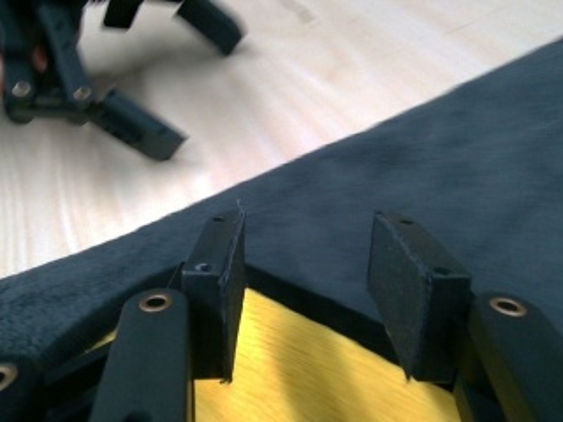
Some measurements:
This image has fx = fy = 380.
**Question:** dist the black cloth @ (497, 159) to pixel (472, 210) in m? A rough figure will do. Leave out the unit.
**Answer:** 0.03

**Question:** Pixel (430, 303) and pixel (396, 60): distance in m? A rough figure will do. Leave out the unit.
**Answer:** 0.18

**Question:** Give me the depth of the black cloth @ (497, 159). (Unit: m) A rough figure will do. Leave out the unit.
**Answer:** 0.16

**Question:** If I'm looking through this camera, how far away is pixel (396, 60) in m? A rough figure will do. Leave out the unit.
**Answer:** 0.22

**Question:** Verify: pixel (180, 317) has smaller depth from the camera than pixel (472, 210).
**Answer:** Yep

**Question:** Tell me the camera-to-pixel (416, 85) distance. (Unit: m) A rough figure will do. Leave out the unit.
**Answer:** 0.21

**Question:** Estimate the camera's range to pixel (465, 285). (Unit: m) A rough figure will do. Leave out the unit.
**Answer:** 0.07

